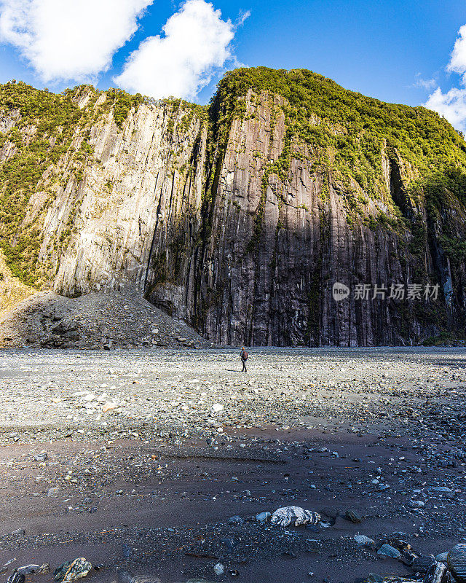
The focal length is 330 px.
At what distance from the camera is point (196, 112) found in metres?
54.2

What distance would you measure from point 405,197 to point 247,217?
2698cm

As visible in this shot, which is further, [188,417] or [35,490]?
[188,417]

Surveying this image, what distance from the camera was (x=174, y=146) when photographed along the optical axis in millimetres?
51094

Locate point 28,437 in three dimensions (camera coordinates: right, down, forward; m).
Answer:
(-3.94, 2.82, 6.30)

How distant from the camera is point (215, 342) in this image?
128 feet

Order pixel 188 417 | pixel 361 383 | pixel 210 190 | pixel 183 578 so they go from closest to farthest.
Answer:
pixel 183 578, pixel 188 417, pixel 361 383, pixel 210 190

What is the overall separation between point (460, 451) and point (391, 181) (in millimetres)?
57346

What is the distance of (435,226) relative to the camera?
1972 inches

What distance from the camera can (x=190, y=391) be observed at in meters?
10.1

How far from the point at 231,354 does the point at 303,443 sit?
20020 mm

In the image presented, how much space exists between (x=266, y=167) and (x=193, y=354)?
32.8 m

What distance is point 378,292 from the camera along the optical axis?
42938 mm

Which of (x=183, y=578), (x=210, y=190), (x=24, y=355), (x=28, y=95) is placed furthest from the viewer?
(x=28, y=95)

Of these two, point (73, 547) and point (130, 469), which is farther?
point (130, 469)

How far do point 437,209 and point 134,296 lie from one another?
48.0m

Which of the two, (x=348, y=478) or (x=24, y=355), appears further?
(x=24, y=355)

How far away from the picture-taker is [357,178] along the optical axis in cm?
5053

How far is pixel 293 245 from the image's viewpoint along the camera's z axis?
4303cm

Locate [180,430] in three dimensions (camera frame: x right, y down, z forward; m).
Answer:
(-1.08, 2.84, 6.69)

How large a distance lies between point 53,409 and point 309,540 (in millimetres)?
7004

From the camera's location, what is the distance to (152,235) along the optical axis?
4647 cm

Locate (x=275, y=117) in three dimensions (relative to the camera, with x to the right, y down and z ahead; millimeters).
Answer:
(6714, -27373, 51438)
